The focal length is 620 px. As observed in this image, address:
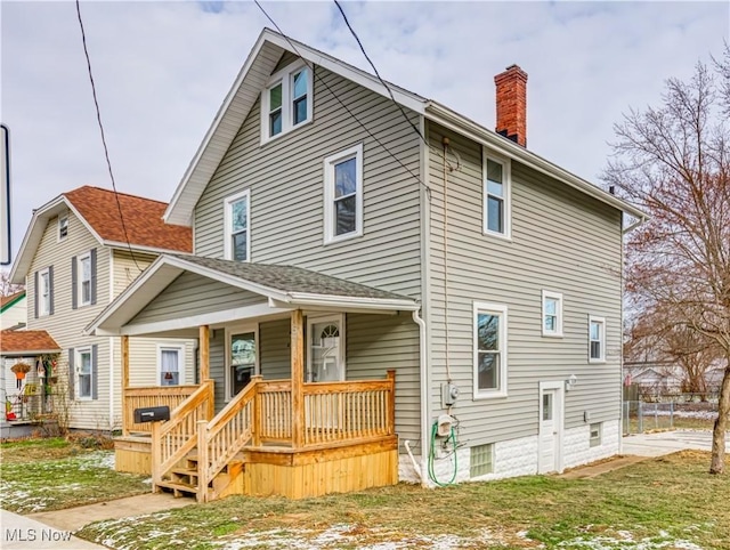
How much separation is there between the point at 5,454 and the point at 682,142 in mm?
17037

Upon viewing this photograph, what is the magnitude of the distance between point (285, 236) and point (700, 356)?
765 inches

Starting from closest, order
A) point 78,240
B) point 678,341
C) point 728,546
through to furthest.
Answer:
point 728,546 < point 678,341 < point 78,240

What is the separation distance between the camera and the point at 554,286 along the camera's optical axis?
13.1m

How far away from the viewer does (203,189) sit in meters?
14.5

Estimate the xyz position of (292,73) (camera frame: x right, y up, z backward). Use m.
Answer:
(-1.44, 4.02, -12.45)

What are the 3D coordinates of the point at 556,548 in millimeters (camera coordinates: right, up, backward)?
(1811, -2589, -5918)

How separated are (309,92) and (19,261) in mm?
16186

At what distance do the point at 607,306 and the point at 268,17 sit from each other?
34.6ft

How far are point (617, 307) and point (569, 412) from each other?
141 inches

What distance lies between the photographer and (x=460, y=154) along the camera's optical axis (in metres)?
10.7

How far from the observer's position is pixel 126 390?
39.7 ft

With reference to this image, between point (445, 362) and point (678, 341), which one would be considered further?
point (678, 341)

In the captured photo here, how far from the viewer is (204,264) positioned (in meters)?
9.98

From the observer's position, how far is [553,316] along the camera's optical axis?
43.2ft

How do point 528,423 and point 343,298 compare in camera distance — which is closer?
point 343,298

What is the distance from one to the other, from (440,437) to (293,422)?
253 cm

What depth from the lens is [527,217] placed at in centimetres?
1230

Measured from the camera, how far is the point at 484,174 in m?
11.2

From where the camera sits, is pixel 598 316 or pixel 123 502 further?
pixel 598 316

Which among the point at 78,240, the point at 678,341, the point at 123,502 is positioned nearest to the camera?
the point at 123,502

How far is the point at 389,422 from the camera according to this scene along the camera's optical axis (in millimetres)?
9969

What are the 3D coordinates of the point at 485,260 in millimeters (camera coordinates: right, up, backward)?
(2150, 255, -11156)
